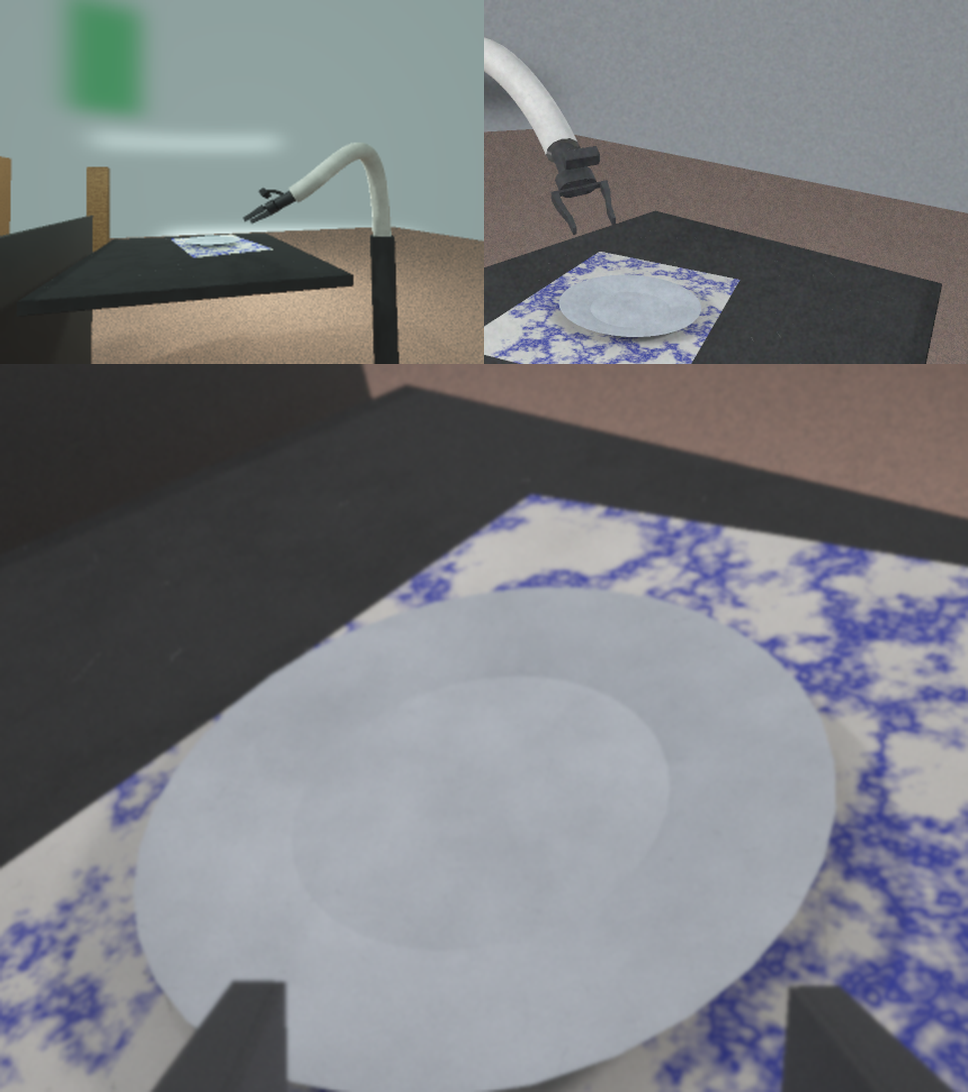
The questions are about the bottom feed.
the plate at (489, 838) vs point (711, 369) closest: The plate at (489, 838)
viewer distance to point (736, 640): 11 in
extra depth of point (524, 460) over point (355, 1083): 12 in
